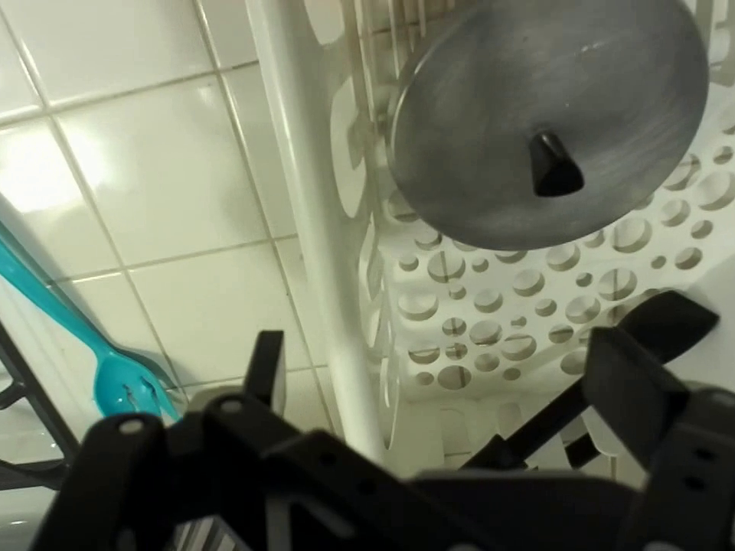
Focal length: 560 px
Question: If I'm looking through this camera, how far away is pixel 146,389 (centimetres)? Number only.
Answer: 44.5

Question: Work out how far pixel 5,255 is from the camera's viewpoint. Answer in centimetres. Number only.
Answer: 37.5

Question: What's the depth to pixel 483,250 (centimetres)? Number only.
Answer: 37.7

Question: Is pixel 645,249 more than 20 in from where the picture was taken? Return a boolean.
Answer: false

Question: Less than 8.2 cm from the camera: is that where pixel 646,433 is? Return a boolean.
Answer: false

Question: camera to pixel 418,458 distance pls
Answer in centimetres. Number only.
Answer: 39.4

